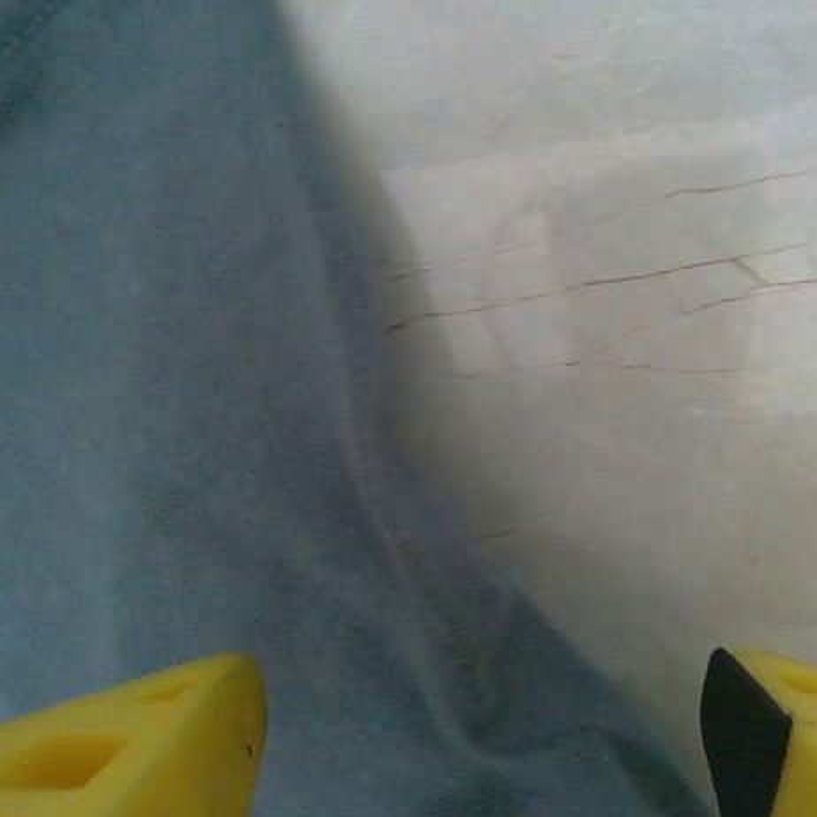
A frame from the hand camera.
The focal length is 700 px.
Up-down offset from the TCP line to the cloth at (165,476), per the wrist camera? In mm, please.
Go 13 millimeters up.
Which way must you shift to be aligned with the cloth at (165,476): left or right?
I'm going with left.
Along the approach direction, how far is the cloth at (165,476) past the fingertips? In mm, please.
That'd be 33 millimeters.
